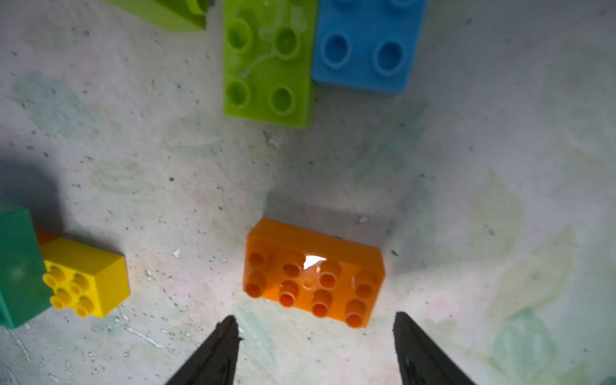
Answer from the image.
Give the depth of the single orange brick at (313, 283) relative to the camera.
10.0 cm, roughly.
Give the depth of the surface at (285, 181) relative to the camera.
10.7 cm, roughly.
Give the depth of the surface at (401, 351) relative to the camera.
8.6 cm, roughly.
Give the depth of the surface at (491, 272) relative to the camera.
10.3 cm, roughly.
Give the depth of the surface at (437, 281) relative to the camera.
10.9 cm, roughly.
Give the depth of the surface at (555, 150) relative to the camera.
8.3 cm, roughly.
